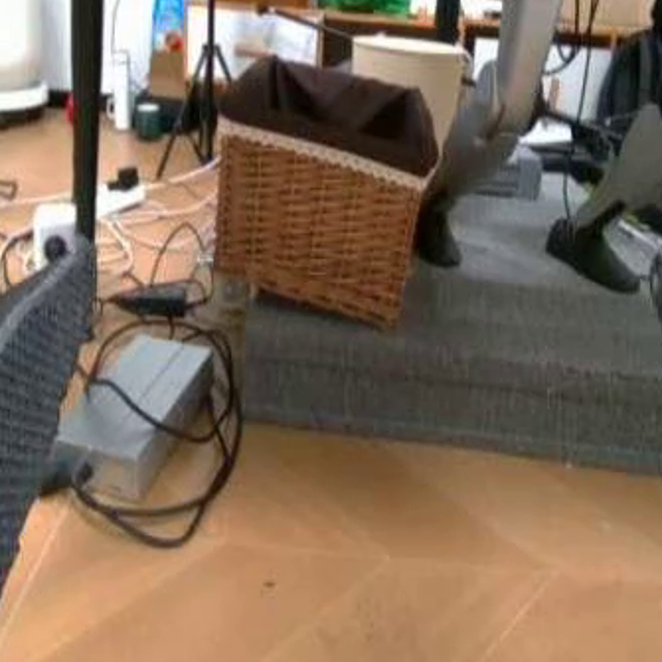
At its longest, the wicker basket located at <317, 220> measures roughly 29 centimetres.
